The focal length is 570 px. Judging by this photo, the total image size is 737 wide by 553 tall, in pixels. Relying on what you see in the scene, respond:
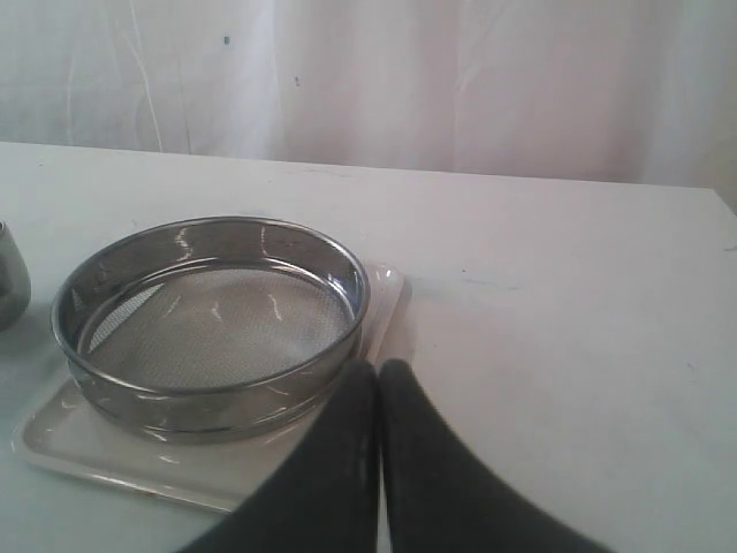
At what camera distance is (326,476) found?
0.248 feet

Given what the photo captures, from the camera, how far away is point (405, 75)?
28.34 inches

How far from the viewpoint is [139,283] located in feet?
1.438

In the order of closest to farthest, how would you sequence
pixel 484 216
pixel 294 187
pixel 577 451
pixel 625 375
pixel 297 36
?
pixel 577 451 < pixel 625 375 < pixel 484 216 < pixel 294 187 < pixel 297 36

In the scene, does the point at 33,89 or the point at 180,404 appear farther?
the point at 33,89

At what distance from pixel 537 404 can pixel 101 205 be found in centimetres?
50.1

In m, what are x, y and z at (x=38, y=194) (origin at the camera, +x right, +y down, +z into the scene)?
(-0.376, -0.069, 0.657)

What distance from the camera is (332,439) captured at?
85 mm

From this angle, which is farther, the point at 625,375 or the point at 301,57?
the point at 301,57

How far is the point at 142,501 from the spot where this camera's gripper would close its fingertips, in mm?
240

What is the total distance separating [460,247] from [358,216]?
120 mm

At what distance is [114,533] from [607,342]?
0.338 m

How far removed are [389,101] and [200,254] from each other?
37.7 cm

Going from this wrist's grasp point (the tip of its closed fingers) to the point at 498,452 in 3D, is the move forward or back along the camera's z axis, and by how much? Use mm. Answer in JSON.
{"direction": "forward", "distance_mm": 211}

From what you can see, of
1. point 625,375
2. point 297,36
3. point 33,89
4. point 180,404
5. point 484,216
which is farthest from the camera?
point 33,89

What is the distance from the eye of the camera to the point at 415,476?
0.246 feet

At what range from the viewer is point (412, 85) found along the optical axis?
72.4cm

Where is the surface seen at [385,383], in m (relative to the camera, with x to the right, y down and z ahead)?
(0.003, 0.024, 0.105)

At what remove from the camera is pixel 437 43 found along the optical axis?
69.4 cm

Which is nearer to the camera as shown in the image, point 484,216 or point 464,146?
point 484,216

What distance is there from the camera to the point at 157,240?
441 millimetres

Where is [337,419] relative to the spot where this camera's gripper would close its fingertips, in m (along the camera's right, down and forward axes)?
(-0.006, -0.007, -0.029)

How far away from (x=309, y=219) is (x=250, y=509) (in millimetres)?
535

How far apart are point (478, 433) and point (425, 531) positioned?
298mm

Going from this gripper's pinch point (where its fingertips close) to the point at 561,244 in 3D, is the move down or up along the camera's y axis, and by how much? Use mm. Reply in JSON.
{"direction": "up", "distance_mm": 42}

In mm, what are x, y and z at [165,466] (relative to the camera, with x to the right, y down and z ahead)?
(-113, 119, 321)

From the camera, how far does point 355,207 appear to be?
621 mm
